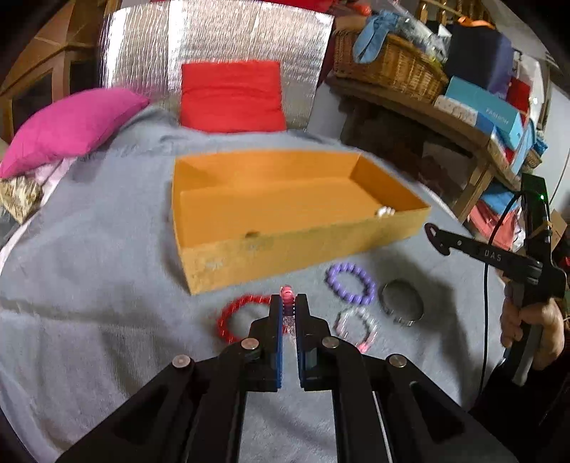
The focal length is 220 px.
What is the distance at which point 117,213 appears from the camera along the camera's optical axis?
265 millimetres

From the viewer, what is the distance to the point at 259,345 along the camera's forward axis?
7.2 cm

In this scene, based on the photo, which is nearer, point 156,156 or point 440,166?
point 156,156

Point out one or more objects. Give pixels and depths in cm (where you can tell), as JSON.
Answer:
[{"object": "pink pillow", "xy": [71, 128]}, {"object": "purple bead bracelet", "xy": [351, 283]}, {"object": "red cushion", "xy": [232, 96], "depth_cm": 65.3}, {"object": "silver bangle", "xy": [403, 303]}, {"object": "wicker basket", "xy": [388, 64]}, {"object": "orange box", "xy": [285, 249], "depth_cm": 20.9}]

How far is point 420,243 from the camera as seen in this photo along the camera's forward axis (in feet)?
1.083

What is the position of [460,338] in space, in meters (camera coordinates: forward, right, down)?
(0.196, 0.229, 0.123)

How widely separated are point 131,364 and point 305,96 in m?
1.108

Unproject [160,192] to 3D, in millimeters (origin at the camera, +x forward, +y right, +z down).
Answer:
(317, -208, -87)

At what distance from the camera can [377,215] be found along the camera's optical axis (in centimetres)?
34.9

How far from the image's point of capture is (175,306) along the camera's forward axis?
188 mm

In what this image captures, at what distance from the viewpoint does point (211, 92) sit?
0.631 metres

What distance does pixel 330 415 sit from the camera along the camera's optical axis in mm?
136

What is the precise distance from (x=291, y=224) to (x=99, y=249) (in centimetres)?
27.1

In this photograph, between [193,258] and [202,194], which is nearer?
[193,258]

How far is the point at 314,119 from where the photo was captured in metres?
0.989

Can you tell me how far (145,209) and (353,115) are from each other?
3.654ft

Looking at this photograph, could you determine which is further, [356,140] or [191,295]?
[356,140]

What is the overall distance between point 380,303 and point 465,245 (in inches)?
4.70
